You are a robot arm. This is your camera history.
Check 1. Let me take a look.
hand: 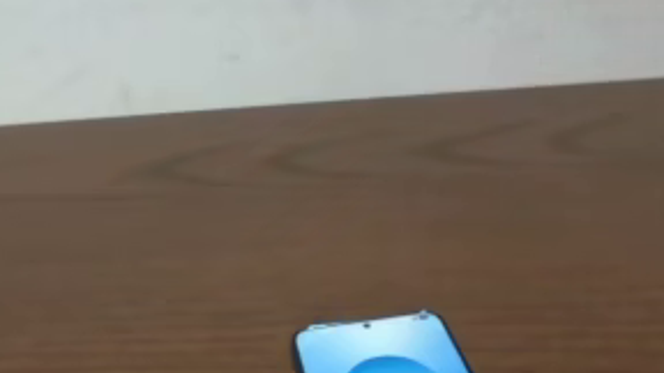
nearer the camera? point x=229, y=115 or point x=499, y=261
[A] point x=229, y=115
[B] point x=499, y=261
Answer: B
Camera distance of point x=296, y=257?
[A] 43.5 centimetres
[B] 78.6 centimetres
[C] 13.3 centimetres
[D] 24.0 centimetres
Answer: A
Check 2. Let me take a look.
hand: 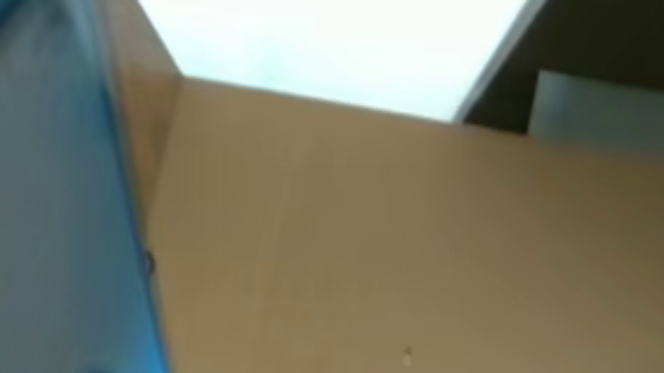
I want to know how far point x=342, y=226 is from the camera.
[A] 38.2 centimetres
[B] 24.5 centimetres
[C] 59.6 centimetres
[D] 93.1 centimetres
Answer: D
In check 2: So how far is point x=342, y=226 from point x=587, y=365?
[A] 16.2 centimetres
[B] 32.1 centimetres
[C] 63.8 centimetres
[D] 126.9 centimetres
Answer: B
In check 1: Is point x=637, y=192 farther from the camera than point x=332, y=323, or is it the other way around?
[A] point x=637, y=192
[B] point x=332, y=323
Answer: A
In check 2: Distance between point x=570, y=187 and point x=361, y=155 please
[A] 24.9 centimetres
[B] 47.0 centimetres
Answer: A
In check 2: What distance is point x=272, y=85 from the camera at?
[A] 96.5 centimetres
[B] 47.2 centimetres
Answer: A
